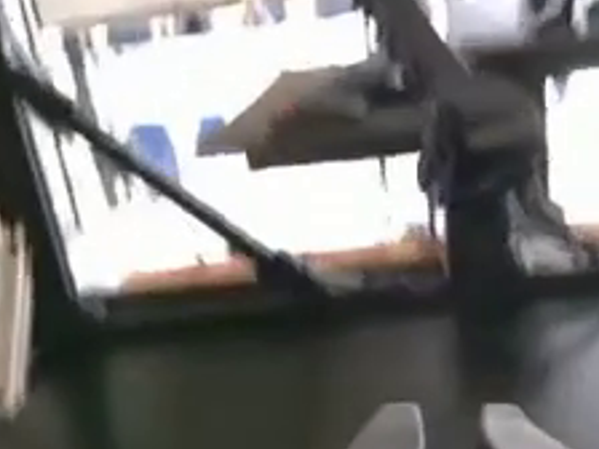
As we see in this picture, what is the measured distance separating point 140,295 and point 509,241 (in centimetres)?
31.8

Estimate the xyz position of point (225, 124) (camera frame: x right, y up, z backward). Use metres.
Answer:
(-0.094, 0.130, -1.170)

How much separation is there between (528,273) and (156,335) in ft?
1.013

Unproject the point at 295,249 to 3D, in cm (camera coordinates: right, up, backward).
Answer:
(-0.2, -2.2, -74.1)

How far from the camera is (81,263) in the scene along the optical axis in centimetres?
73.6

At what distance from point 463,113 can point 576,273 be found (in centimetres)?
15.5

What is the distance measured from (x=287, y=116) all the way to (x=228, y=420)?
0.545 metres

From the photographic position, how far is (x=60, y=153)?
715mm

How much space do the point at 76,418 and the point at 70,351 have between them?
0.397 ft

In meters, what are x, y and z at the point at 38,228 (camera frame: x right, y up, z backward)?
(-0.203, -0.004, -0.698)

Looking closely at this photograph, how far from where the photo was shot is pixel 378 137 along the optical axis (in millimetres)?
1026

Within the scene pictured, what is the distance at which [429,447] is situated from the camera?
1.662 ft

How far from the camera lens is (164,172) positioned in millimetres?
712

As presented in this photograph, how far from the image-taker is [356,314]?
0.704 metres

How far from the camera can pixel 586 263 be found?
673mm

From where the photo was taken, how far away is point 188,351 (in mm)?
691

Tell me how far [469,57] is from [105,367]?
375mm

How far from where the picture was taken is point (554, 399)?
531 mm
